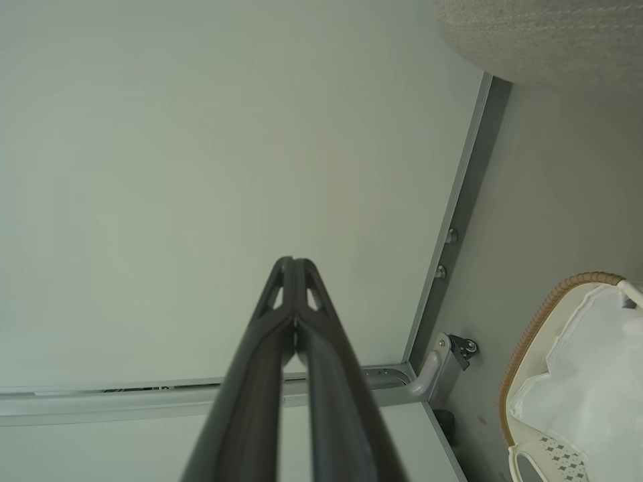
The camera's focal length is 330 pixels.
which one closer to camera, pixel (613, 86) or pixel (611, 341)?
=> pixel (613, 86)
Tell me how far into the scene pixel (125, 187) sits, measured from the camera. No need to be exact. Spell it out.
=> fifty-seven centimetres
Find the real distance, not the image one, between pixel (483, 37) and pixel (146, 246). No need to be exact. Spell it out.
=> sixty-four centimetres
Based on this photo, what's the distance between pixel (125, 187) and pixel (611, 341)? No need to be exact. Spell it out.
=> seventy-six centimetres
